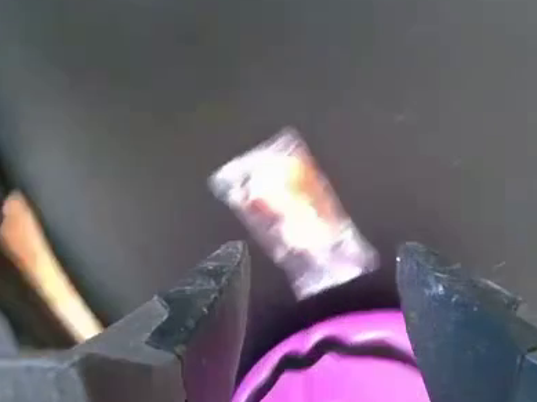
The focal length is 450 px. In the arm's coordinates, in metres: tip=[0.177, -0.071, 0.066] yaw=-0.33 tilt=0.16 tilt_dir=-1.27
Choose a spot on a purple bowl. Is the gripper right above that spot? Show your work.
Purple bowl: at (326, 376)
Going straight down, the gripper lands at: (294, 144)
Error right in the picture ≈ 0.008 m
Error up in the picture ≈ -0.079 m
Picture right, in the arm's axes = (cos(yaw), sin(yaw)) = (cos(-0.33), sin(-0.33)) = (0.946, -0.324)
Picture up, in the arm's axes = (-sin(yaw), cos(yaw)) = (0.324, 0.946)
Move = error right * picture right + error up * picture up = 0.008 * (0.946, -0.324) + (-0.079) * (0.324, 0.946) = (-0.018, -0.077) m
Target = tip + move = (0.177, -0.071) + (-0.018, -0.077) = (0.159, -0.148) m
Distance to move = sqrt((-0.018)^2 + (-0.077)^2) = 0.079 m
Lined up (within 0.02 m)? 0.079 >= 0.02, so no
